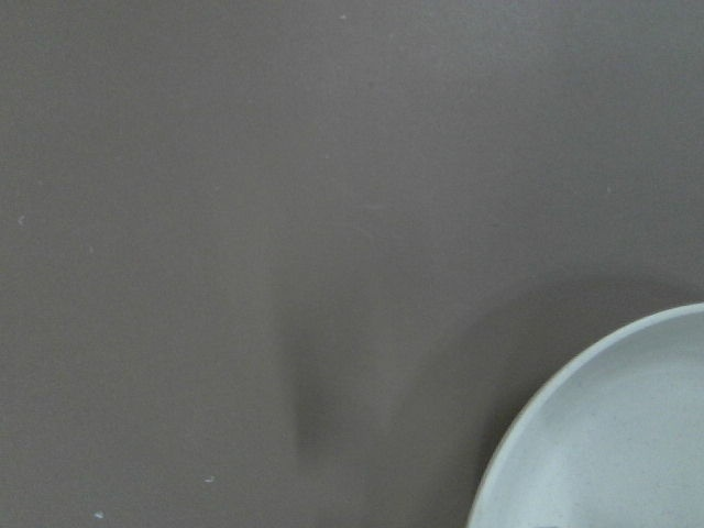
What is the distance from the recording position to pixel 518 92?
0.202 m

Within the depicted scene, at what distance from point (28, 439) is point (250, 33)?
0.160m

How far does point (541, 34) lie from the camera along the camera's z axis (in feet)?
0.673

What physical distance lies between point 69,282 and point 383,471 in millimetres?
128

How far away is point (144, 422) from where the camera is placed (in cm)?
17.4

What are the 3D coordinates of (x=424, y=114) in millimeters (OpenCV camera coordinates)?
(27, -58, 196)

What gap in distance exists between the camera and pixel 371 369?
0.188 metres

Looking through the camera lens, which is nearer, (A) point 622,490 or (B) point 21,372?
(B) point 21,372

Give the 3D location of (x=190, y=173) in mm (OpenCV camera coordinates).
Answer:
(-57, -33, 181)

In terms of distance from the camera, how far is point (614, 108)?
209mm

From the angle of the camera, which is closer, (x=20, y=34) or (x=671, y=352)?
(x=20, y=34)

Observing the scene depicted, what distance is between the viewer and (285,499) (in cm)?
18.0

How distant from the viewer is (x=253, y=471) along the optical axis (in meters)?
0.179

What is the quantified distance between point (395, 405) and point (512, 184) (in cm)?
9.6

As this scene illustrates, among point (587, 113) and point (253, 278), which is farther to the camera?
point (587, 113)

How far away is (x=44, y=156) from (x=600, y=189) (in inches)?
8.15

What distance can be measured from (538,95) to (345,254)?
0.331ft

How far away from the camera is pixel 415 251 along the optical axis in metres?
0.192

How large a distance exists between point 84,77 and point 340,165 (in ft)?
0.308

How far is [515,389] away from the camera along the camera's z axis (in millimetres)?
196

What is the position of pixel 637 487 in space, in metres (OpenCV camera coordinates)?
(0.111, 0.086, 0.199)
